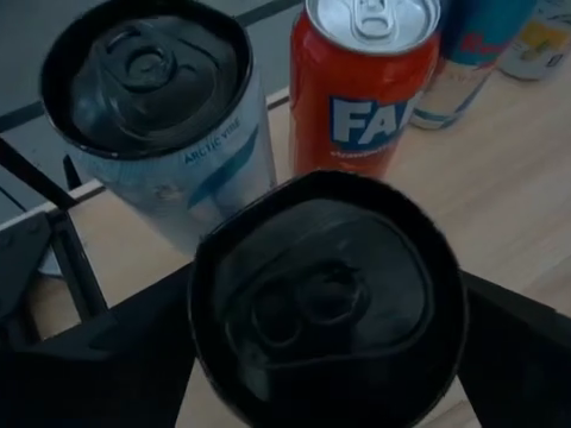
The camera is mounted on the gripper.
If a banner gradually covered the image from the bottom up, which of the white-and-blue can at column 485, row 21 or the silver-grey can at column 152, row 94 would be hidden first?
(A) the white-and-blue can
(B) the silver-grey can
B
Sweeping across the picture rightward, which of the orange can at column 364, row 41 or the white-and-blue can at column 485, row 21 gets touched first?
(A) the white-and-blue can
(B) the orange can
B
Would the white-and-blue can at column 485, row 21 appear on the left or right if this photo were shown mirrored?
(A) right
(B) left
B
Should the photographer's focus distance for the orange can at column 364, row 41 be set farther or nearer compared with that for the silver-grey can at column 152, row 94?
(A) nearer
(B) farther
B
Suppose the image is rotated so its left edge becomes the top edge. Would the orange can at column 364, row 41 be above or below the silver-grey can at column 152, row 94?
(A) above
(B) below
B
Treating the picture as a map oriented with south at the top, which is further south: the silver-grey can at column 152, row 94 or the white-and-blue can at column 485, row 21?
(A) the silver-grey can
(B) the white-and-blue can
B
